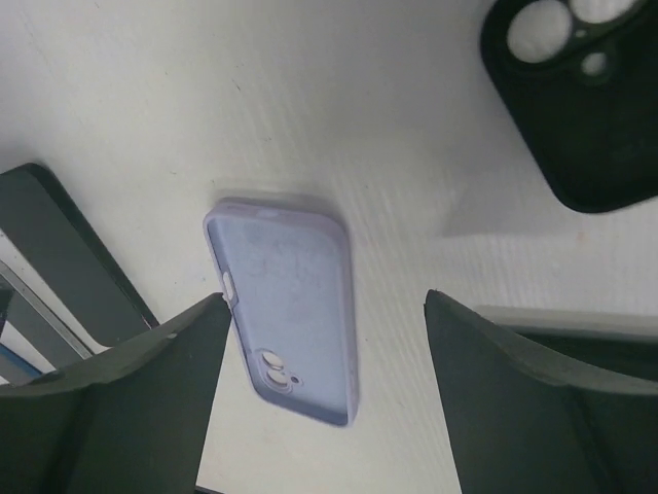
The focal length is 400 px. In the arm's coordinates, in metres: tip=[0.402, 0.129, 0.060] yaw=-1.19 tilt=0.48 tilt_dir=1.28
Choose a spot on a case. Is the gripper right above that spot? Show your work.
Case: at (289, 309)
Going straight down, the gripper lands at: (366, 237)
Gap right in the image ≈ -0.044 m
Gap up in the image ≈ -0.060 m
Image right, in the arm's axes = (cos(yaw), sin(yaw)) = (cos(-1.19), sin(-1.19)) = (0.372, -0.928)
Image up, in the arm's axes = (-sin(yaw), cos(yaw)) = (0.928, 0.372)
Move = gap right × image right + gap up × image up = -0.044 × (0.372, -0.928) + (-0.060) × (0.928, 0.372) = (-0.072, 0.019) m
Target = tip + move = (0.402, 0.129) + (-0.072, 0.019) = (0.330, 0.148) m
Length of the move = √((-0.072)² + 0.019²) = 0.074 m
Lined up (within 0.02 m)? 0.074 ≥ 0.02, so no
